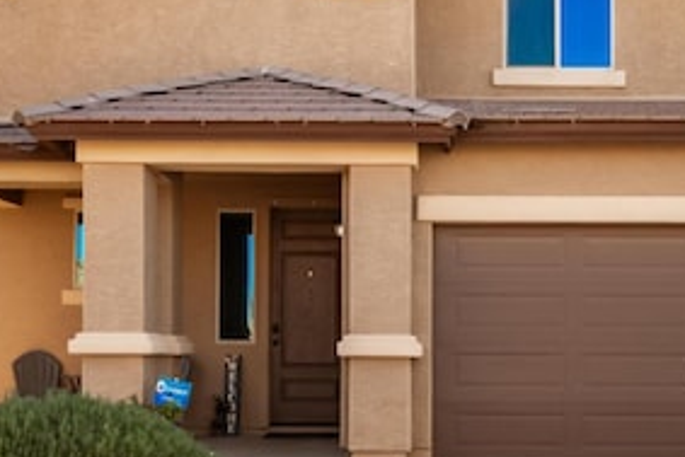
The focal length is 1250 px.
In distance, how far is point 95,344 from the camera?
12.5 meters

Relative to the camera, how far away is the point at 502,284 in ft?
41.6

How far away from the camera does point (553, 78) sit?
48.4ft

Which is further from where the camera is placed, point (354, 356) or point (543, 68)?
point (543, 68)

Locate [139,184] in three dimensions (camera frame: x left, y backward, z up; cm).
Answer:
(199, -1261, 43)

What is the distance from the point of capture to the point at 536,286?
12668mm

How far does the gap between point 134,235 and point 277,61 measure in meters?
2.75

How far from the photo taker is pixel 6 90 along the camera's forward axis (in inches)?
570

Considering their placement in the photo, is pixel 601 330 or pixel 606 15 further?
pixel 606 15

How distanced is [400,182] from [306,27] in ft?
8.60

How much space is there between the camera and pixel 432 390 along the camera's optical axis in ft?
41.4

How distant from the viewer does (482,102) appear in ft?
45.2

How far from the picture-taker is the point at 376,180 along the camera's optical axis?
1241cm

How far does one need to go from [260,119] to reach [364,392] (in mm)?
2846

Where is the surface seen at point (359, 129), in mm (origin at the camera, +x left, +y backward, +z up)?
(-169, -12161, 964)

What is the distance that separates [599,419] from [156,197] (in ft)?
16.7

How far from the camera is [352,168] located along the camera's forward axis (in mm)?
12472

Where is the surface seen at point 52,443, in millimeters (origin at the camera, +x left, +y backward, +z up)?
(1768, -7939, -1323)

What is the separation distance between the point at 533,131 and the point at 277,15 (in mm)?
3443

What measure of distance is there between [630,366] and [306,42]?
5052mm
